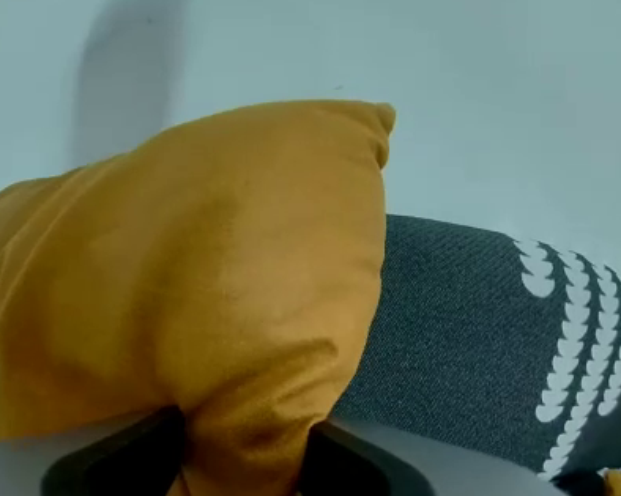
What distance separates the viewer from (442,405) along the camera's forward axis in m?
0.190

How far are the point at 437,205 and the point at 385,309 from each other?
124 mm

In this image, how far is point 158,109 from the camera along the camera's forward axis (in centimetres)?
24.9

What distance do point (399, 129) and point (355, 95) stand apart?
54 millimetres

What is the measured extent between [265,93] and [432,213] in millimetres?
210

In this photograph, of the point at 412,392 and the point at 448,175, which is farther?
the point at 448,175

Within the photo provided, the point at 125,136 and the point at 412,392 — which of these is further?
the point at 125,136

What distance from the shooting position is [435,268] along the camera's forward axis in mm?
208

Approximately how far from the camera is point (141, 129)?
0.840 feet

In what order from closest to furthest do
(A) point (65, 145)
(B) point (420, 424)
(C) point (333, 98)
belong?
(B) point (420, 424) < (C) point (333, 98) < (A) point (65, 145)

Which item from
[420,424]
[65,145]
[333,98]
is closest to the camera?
[420,424]

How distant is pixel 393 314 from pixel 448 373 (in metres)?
0.077

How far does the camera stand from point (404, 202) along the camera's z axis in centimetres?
25.2

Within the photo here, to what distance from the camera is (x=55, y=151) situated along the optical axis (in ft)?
0.886

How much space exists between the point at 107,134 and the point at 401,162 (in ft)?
1.249

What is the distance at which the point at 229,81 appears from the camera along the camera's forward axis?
23.9 cm

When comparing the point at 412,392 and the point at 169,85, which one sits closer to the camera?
the point at 412,392

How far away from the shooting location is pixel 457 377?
192mm

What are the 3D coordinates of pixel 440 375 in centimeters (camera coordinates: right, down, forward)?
(12.2, 10.6, 19.3)

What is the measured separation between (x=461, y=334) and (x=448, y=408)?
0.071 metres

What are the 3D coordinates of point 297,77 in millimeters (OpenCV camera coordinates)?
(-5, -178, 235)

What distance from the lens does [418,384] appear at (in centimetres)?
19.3

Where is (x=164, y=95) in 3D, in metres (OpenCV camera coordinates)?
(-0.165, -0.202, 0.245)
